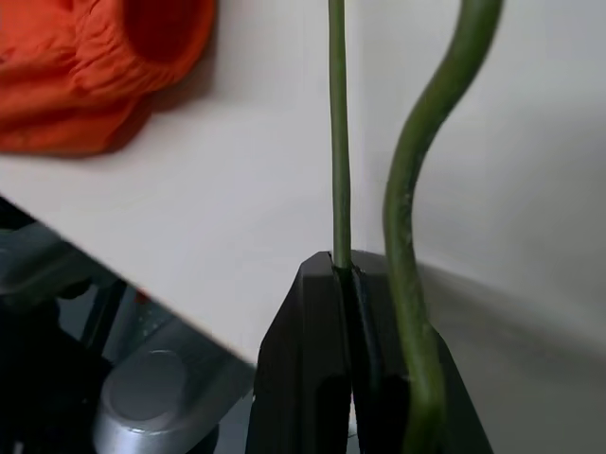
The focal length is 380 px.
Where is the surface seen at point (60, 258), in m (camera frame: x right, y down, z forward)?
(-0.250, 0.034, 0.389)

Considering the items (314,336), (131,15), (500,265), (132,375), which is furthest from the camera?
(132,375)

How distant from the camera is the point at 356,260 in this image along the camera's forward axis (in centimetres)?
8.2

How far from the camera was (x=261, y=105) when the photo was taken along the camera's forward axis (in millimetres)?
129

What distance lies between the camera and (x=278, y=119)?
0.409ft

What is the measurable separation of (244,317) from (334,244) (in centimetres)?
5.3

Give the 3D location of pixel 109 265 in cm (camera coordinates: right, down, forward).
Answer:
(-7.8, 1.6, 15.4)

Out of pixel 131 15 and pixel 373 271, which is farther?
pixel 131 15

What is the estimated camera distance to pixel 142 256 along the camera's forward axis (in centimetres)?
14.6

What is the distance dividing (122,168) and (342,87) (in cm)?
11.2

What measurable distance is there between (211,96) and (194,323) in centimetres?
8.3

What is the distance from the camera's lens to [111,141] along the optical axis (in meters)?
0.152

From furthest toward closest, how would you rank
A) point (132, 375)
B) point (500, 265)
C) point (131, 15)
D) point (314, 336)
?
point (132, 375)
point (131, 15)
point (500, 265)
point (314, 336)

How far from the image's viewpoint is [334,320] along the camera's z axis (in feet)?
0.215

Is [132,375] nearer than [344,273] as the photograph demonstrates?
No

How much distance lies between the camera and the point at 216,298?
0.419 ft

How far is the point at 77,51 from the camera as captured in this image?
0.419 feet

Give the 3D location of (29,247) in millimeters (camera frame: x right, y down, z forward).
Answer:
(-275, 21, 379)

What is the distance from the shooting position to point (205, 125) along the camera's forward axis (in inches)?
5.45

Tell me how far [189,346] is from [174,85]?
0.725 feet

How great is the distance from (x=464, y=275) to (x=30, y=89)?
0.164 m

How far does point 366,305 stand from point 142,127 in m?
0.124
